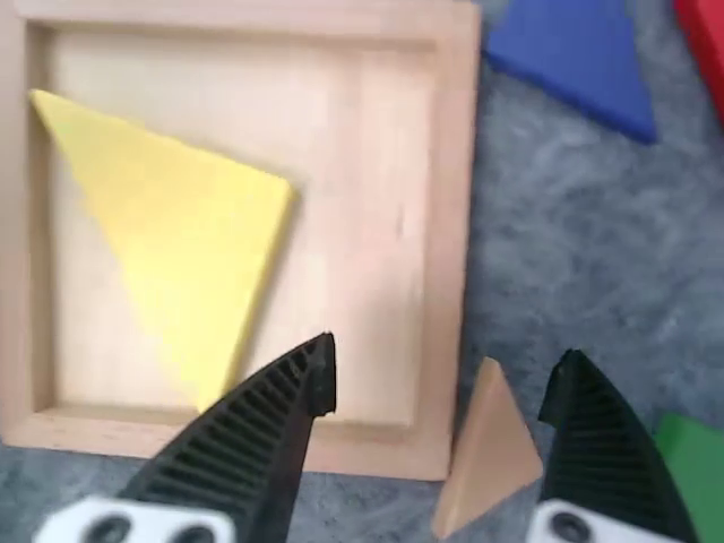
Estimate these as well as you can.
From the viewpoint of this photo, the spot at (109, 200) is 136 mm away.
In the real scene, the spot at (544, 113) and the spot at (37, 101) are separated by 133 mm, point to point.
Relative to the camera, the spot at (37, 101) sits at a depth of 133 mm.
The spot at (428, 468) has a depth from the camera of 137 mm.
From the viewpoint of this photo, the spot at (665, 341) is 141 mm away.
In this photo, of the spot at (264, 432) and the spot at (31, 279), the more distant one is the spot at (31, 279).
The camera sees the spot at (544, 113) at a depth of 135 mm.
